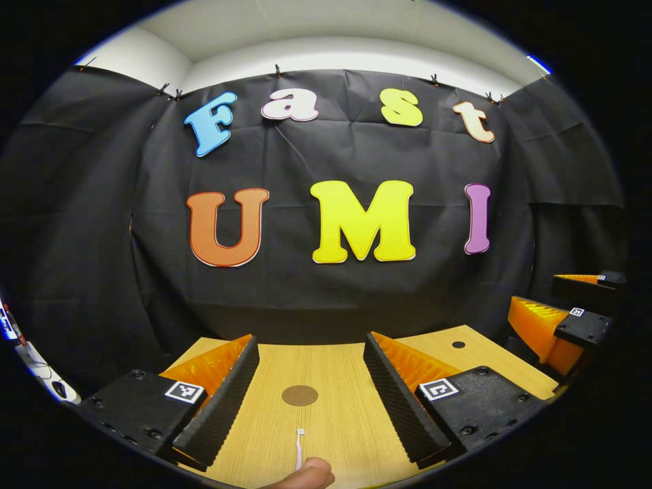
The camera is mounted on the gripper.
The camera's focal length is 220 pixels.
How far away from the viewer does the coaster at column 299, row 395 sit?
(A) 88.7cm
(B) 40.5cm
B
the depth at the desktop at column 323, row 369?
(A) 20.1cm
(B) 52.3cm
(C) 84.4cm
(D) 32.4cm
B
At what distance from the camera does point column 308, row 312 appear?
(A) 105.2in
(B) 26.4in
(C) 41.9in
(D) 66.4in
B
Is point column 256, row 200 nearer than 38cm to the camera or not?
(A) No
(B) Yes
A
